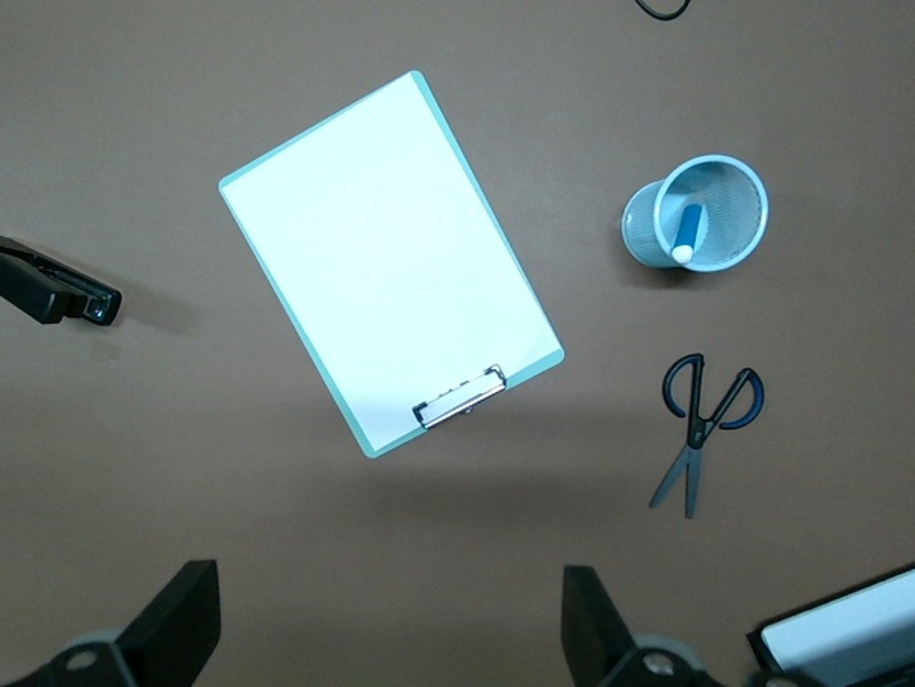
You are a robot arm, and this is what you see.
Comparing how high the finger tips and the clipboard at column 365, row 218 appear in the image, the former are lower.
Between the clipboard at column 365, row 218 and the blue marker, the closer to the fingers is the blue marker.
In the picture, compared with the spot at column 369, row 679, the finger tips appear higher.
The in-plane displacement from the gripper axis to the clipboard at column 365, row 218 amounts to 5.2 cm left and 15.4 cm up.
